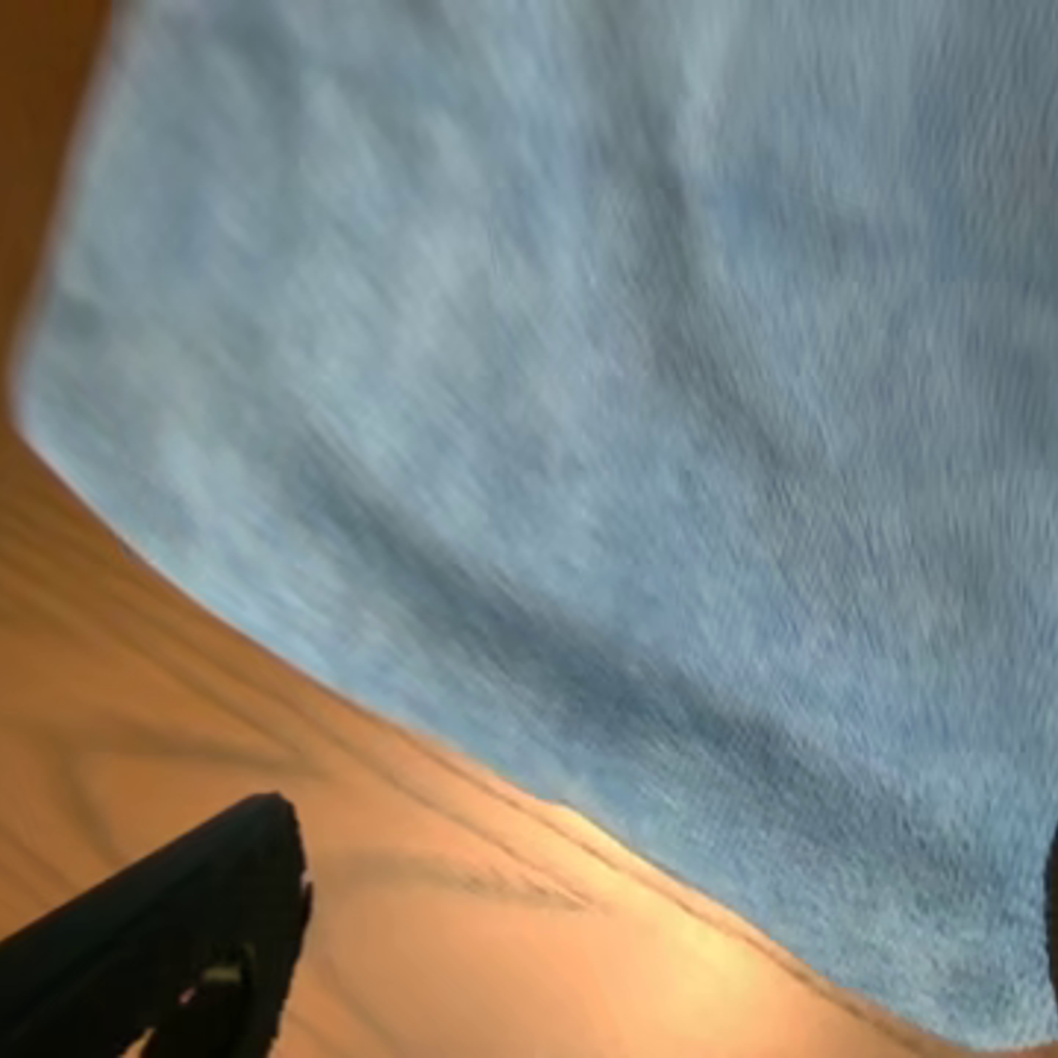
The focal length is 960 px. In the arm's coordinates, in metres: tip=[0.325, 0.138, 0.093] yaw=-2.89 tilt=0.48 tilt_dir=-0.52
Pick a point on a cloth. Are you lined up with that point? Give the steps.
Cloth: at (777, 392)
Spot straight below the gripper: (850, 651)
Offset right in the picture ≈ -0.017 m
Offset up in the picture ≈ 0.052 m
Picture right, in the arm's axes = (cos(yaw), sin(yaw)) = (cos(-2.89), sin(-2.89)) = (-0.969, -0.249)
Picture up, in the arm's axes = (-sin(yaw), cos(yaw)) = (0.249, -0.969)
Move = offset right × picture right + offset up × picture up = -0.017 × (-0.969, -0.249) + 0.052 × (0.249, -0.969) = (0.029, -0.046) m
Goal = tip + move = (0.325, 0.138) + (0.029, -0.046) = (0.354, 0.092) m
Distance to move = √(0.029² + (-0.046)²) = 0.054 m
Lined up (within 0.02 m)? 0.054 ≥ 0.02, so no
